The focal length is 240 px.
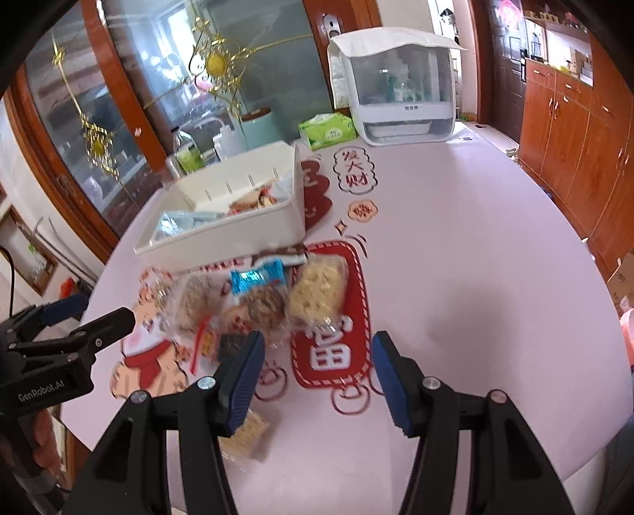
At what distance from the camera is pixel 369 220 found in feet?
1.21

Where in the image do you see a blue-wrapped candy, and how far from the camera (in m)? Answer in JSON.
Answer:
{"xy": [258, 277], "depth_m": 0.313}

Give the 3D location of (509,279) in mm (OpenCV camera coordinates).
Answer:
(255, 9, 249)

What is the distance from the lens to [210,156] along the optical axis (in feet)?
2.08

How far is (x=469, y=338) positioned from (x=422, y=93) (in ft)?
1.68

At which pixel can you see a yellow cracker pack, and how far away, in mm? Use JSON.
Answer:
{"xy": [317, 289], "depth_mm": 274}

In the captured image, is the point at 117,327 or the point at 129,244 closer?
the point at 117,327

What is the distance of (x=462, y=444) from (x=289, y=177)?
417 mm

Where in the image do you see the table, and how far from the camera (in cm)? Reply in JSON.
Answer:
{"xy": [476, 277], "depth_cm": 26.5}

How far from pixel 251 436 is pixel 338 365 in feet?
0.40

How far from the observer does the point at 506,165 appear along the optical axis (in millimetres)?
392

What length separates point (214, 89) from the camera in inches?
20.78

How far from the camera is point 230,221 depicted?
1.018ft

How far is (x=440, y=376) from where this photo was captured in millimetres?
209

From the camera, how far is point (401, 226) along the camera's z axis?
345 mm

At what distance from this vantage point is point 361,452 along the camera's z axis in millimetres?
183

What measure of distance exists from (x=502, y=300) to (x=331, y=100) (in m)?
0.69

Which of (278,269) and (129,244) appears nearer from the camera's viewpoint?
(278,269)

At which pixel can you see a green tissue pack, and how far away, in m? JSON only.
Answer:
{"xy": [327, 131], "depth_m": 0.541}

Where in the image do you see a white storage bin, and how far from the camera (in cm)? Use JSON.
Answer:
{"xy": [238, 238], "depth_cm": 34.2}

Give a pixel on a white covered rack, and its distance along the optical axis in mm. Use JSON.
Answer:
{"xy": [396, 99], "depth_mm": 418}

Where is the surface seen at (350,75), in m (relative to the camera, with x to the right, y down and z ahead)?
(0.070, -0.419, 0.386)
